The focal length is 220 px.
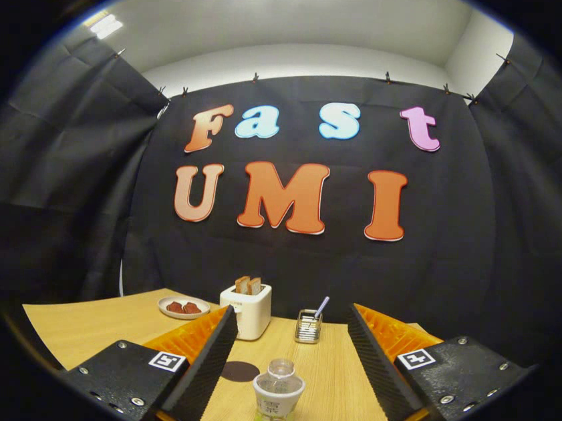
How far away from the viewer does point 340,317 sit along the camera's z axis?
652 mm

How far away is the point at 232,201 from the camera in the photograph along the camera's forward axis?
2.724 ft

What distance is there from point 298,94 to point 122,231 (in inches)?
48.05

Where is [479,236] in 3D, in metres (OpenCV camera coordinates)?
(0.721, 0.100, 0.547)

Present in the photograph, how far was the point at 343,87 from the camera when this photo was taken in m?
0.848

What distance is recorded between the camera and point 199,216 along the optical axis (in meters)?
0.876

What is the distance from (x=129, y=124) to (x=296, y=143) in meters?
1.047

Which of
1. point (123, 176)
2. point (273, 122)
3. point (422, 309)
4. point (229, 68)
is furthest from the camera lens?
point (229, 68)

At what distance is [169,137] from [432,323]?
63.58 inches

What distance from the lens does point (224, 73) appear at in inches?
46.53

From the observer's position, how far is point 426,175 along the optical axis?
66.1 centimetres

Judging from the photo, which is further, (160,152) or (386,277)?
(160,152)

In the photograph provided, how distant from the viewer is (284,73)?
102.5 centimetres

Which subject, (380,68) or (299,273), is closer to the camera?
(299,273)

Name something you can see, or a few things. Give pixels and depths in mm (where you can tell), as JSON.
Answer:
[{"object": "worktop", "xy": [100, 323]}, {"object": "bottle", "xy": [278, 397]}, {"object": "coaster", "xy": [239, 371], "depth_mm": 310}, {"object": "toaster", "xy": [246, 310], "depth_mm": 490}]

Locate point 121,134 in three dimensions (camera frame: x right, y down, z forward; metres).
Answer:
(-0.933, -0.515, 0.944)

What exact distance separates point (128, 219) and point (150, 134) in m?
0.628

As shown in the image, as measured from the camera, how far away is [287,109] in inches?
34.59
